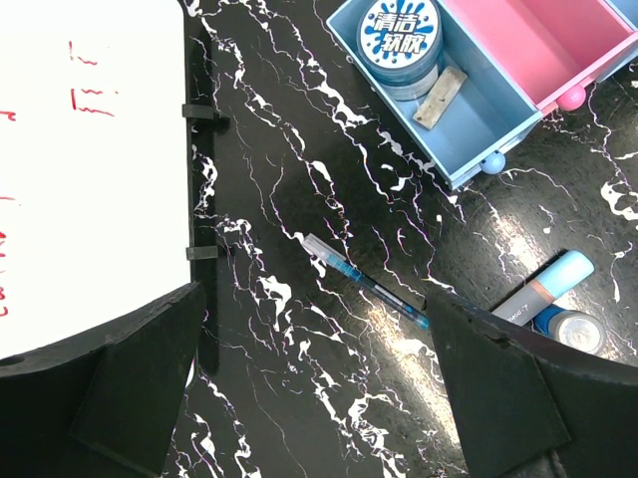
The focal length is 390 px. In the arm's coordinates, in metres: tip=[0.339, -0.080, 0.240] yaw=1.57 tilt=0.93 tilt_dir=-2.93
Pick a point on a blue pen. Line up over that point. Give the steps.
Blue pen: pixel (364, 282)
Spot straight below the gripper: (382, 271)
Gap right in the image ≈ -0.016 m
Gap up in the image ≈ -0.010 m
Image right, in the arm's axes = (cos(yaw), sin(yaw)) = (cos(1.57), sin(1.57)) = (0.001, 1.000)
Image up, in the arm's axes = (-sin(yaw), cos(yaw)) = (-1.000, 0.001)
Move = gap right × image right + gap up × image up = -0.016 × (0.001, 1.000) + (-0.010) × (-1.000, 0.001) = (0.010, -0.016) m
New position = tip + move = (0.339, -0.080) + (0.010, -0.016) = (0.349, -0.096) m
Distance to move = √(0.010² + (-0.016)²) = 0.019 m
Lined up before the move (within 0.02 m)? 0.019 < 0.02, so yes
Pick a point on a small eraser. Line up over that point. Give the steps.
Small eraser: pixel (441, 97)
Spot straight below the gripper: (382, 271)
Gap right in the image ≈ 0.054 m
Gap up in the image ≈ 0.155 m
Image right, in the arm's axes = (cos(yaw), sin(yaw)) = (cos(1.57), sin(1.57)) = (0.001, 1.000)
Image up, in the arm's axes = (-sin(yaw), cos(yaw)) = (-1.000, 0.001)
Move = gap right × image right + gap up × image up = 0.054 × (0.001, 1.000) + 0.155 × (-1.000, 0.001) = (-0.155, 0.054) m
New position = tip + move = (0.339, -0.080) + (-0.155, 0.054) = (0.184, -0.026) m
Distance to move = √((-0.155)² + 0.054²) = 0.164 m
Lined up before the move (within 0.02 m)? 0.164 ≥ 0.02, so no
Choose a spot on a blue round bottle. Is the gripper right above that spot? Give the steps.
Blue round bottle: pixel (402, 44)
Spot straight below the gripper: (382, 271)
Gap right in the image ≈ 0.024 m
Gap up in the image ≈ 0.176 m
Image right, in the arm's axes = (cos(yaw), sin(yaw)) = (cos(1.57), sin(1.57)) = (0.001, 1.000)
Image up, in the arm's axes = (-sin(yaw), cos(yaw)) = (-1.000, 0.001)
Move = gap right × image right + gap up × image up = 0.024 × (0.001, 1.000) + 0.176 × (-1.000, 0.001) = (-0.176, 0.024) m
New position = tip + move = (0.339, -0.080) + (-0.176, 0.024) = (0.163, -0.056) m
Distance to move = √((-0.176)² + 0.024²) = 0.178 m
Lined up (within 0.02 m)? 0.178 ≥ 0.02, so no
